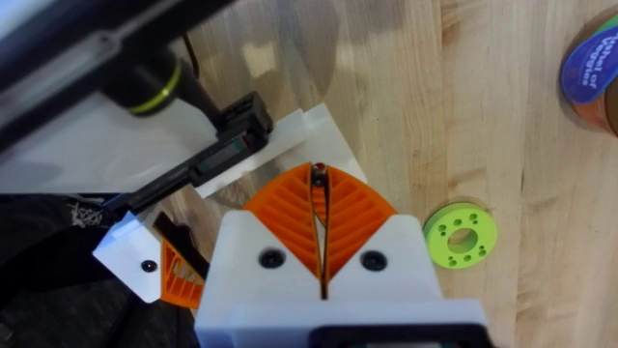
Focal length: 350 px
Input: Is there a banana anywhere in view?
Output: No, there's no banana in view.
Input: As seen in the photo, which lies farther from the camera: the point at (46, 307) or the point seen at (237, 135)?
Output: The point at (46, 307)
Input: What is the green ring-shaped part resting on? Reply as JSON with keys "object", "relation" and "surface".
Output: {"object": "green ring-shaped part", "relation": "on", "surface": "wooden tabletop"}
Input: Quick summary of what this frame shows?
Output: A white gripper with ribbed orange fingers is over a light wooden tabletop, with a lime green disc with holes, a container with a purple label, and some black equipment around it.
